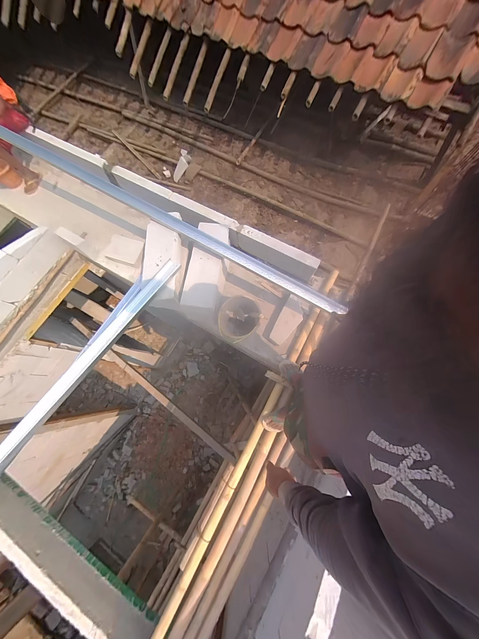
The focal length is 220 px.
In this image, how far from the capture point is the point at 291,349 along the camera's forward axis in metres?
1.503

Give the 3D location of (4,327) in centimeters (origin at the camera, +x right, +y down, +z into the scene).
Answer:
(-184.7, 6.5, 172.8)

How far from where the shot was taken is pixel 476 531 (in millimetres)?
131

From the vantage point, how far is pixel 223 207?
2.647 meters

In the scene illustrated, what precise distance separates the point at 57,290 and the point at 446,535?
257.3 centimetres

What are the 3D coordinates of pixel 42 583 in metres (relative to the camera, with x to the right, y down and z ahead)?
(-1.104, 1.476, 1.229)

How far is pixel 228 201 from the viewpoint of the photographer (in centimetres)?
264.1

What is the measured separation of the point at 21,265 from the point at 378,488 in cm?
227.9

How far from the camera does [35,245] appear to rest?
160.2cm

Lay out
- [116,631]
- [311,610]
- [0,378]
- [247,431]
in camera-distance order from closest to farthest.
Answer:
[311,610] → [116,631] → [0,378] → [247,431]

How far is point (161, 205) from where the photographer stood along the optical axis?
5.329 feet

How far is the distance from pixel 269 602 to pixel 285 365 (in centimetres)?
119.0

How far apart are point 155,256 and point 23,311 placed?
1.384 m

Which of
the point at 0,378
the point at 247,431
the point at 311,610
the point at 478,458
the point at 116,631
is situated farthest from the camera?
the point at 247,431

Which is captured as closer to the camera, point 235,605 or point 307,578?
point 307,578

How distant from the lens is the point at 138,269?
174.7cm

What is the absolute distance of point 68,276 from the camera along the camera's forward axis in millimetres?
1965

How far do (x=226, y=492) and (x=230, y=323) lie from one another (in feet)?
3.352

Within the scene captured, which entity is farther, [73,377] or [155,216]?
[155,216]

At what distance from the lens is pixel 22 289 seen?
66.82 inches

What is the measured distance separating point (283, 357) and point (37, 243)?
1945mm

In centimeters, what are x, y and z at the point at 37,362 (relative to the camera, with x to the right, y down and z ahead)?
(-196.9, 41.6, 213.9)

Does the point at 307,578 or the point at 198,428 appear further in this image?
the point at 198,428
